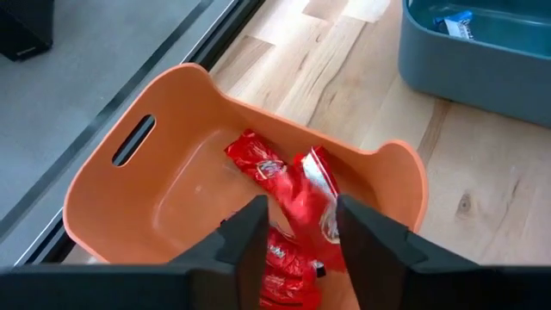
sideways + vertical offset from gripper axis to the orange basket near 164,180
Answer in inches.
4.4 inches left and 1.9 inches down

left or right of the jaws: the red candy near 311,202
Right

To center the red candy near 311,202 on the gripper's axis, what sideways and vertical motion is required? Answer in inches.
0.5 inches right and 1.5 inches down

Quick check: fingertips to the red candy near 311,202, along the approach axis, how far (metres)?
0.070 metres

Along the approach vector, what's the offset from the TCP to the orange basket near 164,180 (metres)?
0.127 metres

